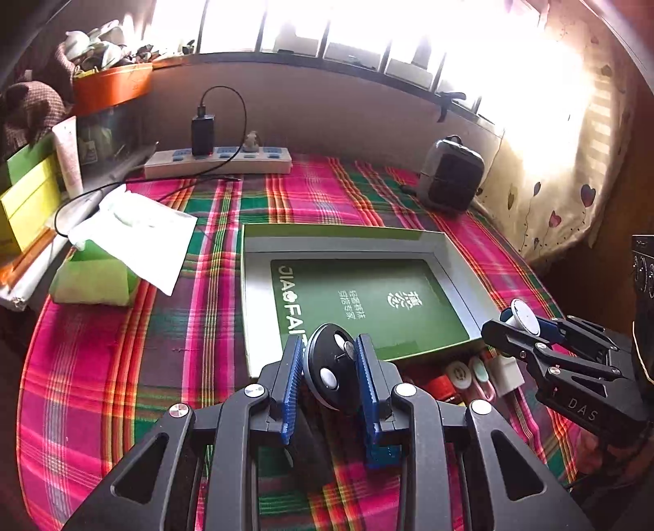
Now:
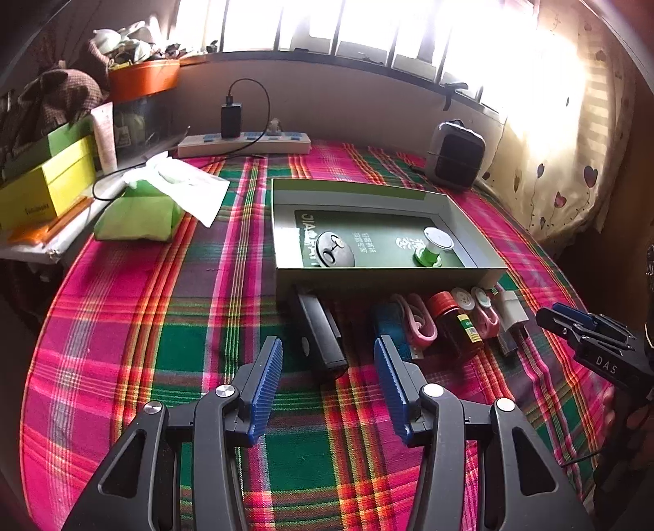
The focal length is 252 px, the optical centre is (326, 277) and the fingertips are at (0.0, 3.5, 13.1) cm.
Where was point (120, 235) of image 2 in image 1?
[76, 299]
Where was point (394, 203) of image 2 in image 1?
[385, 245]
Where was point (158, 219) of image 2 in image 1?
[114, 283]
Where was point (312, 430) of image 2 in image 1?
[300, 528]
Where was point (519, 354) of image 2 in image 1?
[511, 418]
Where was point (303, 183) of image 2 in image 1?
[280, 226]
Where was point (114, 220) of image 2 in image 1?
[68, 282]
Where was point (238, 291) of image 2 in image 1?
[209, 380]
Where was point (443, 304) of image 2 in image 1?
[440, 393]
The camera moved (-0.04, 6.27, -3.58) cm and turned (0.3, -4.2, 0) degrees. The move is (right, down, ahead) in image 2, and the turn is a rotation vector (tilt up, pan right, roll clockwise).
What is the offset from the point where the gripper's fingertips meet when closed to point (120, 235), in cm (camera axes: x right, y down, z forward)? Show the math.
In image 1: (76, 299)
Lens distortion: too large to triangulate
Depth by eye ≈ 18.9 cm
Right of the camera ≈ -20.8 cm
Down from the camera ≈ -4.3 cm
From the fingertips = (right, down, depth) − fingertips = (-20.8, -4.3, 18.9) − (0.0, 3.5, 13.1) = (-20.8, -7.8, 5.8) cm
Between the fingers? no
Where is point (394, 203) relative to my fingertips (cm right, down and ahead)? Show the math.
In image 1: (385, 245)
Lens distortion: too large to triangulate
Depth by eye ≈ 31.5 cm
Right of the camera ≈ 9.0 cm
Down from the camera ≈ -9.8 cm
From the fingertips = (right, down, depth) − fingertips = (9.0, -9.8, 31.5) − (0.0, 3.5, 13.1) = (9.0, -13.3, 18.4) cm
Between the fingers? no
